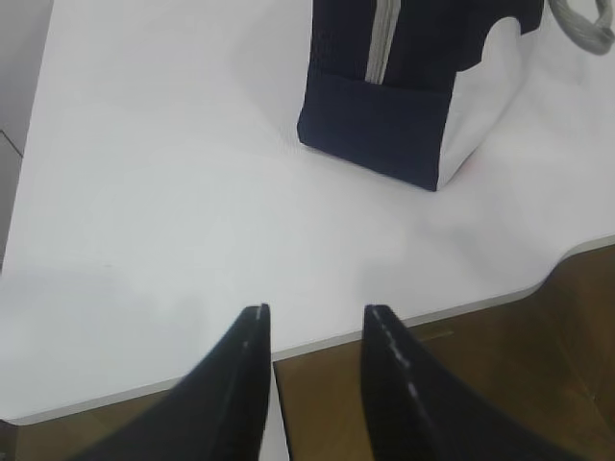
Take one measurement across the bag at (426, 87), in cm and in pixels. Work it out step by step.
Real size ≈ 16.4 cm
Edges: (308, 73), (512, 98)
Size in the image = sqrt((512 - 308)^2 + (98 - 73)^2) = 206 px
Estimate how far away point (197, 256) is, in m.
0.380
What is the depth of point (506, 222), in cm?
37.6
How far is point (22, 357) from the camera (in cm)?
34.4
